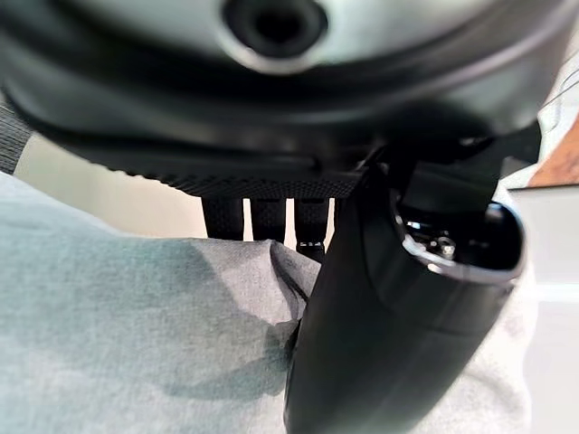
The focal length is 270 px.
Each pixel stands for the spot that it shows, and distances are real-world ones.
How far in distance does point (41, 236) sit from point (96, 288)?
0.032 meters

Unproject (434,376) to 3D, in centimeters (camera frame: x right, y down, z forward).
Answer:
(3.7, 4.2, 7.7)

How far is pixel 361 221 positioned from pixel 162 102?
52 millimetres

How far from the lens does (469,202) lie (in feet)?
0.223

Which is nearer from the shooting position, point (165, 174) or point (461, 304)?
point (461, 304)

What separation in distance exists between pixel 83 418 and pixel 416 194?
0.440 ft

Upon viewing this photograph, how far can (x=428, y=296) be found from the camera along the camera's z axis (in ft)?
0.207

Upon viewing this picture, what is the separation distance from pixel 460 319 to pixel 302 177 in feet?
0.183

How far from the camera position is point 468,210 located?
2.70 inches

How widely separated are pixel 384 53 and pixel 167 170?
0.063 meters

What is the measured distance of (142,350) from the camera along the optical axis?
108 millimetres

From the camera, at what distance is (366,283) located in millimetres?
71

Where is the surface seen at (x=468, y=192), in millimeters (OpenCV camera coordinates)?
(41, -9, 67)

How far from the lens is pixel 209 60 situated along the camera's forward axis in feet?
0.162

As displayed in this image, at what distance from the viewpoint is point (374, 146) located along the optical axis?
0.069 metres

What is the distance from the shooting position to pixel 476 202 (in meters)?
0.068

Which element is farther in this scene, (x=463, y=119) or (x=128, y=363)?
(x=128, y=363)

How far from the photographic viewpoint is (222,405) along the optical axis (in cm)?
10.6

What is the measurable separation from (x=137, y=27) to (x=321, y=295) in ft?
0.260

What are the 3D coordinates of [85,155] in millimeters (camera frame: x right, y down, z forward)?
(-58, -19, 73)

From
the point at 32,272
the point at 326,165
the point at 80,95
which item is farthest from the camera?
the point at 32,272

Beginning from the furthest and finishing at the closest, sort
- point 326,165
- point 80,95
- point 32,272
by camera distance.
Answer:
point 32,272 > point 326,165 > point 80,95
